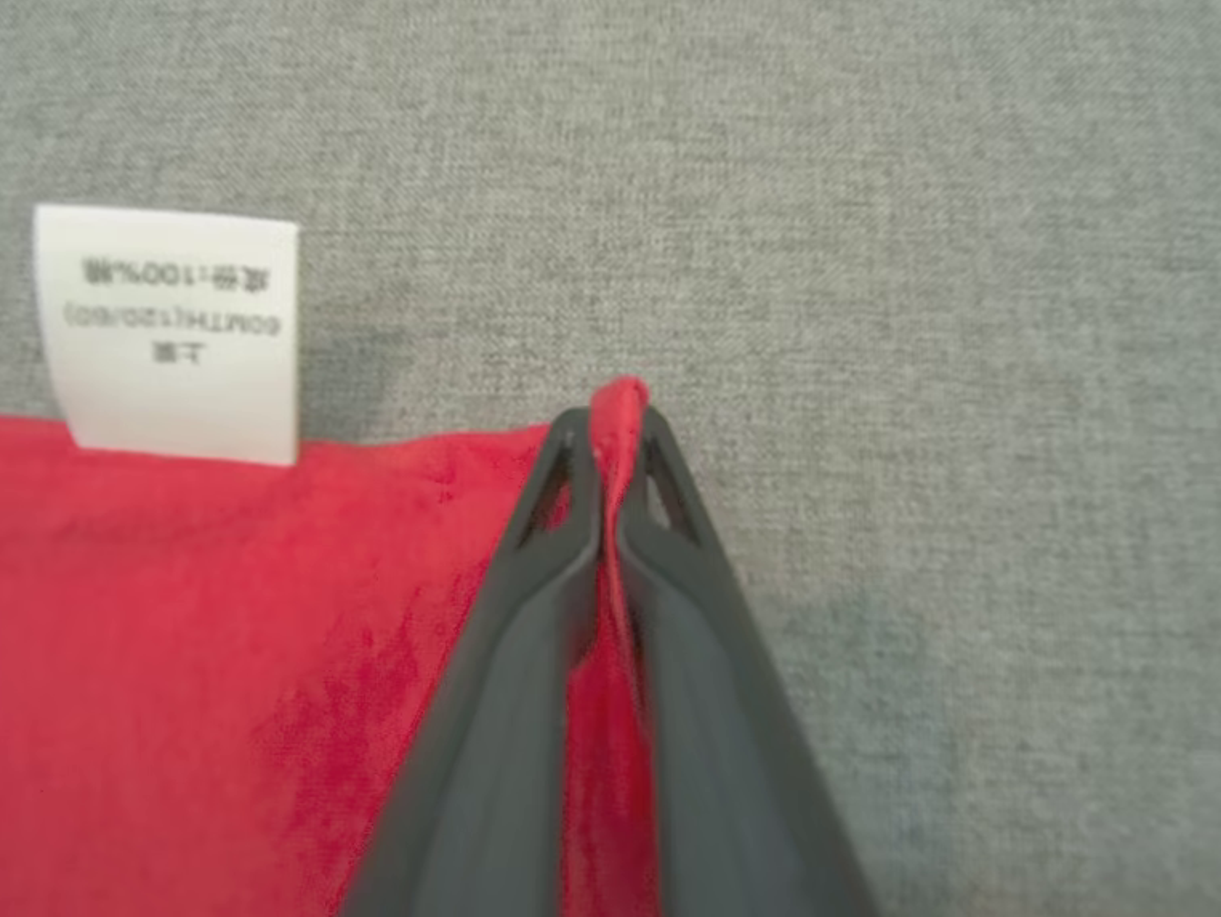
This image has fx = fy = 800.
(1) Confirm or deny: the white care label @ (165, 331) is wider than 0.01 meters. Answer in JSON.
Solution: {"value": true}
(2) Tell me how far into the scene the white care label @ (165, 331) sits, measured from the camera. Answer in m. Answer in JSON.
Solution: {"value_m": 0.089}
